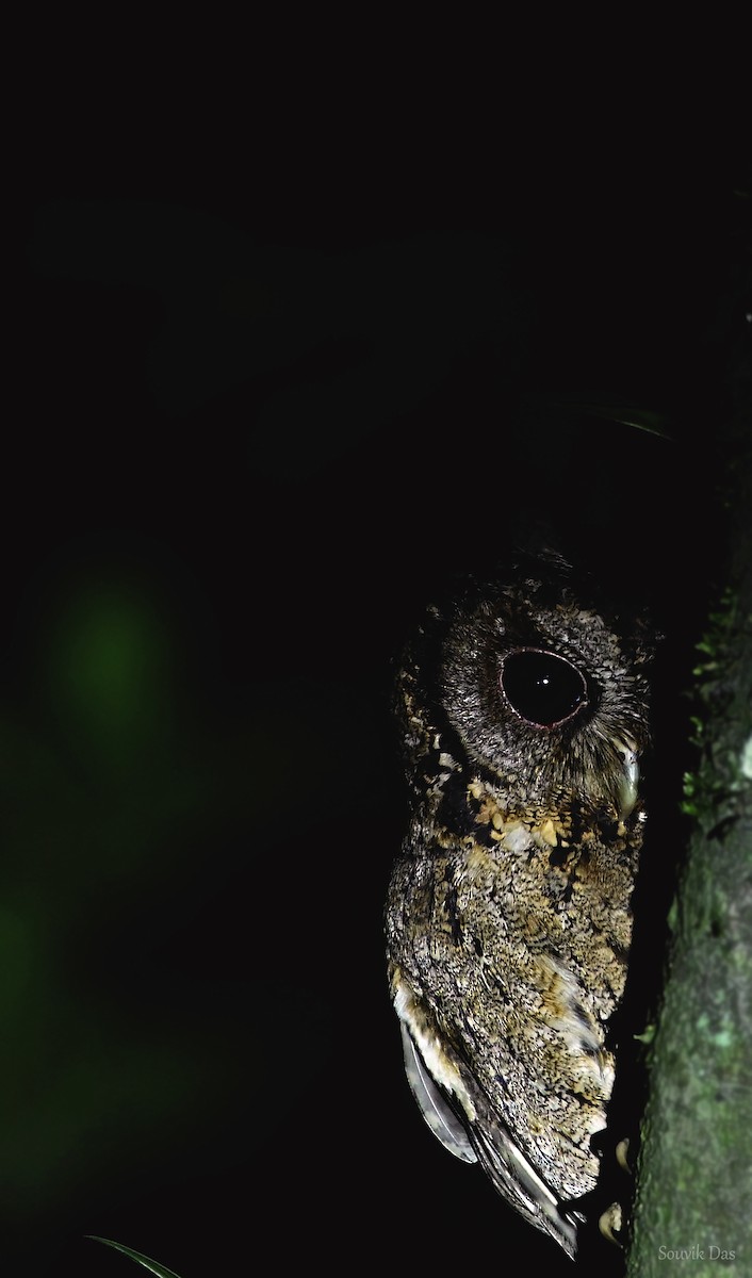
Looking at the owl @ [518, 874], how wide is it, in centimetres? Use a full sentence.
In reality, the owl @ [518, 874] is 6.7 cm wide.
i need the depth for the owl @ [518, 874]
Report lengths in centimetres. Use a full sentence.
The distance between the lens and the owl @ [518, 874] is 37.5 cm.
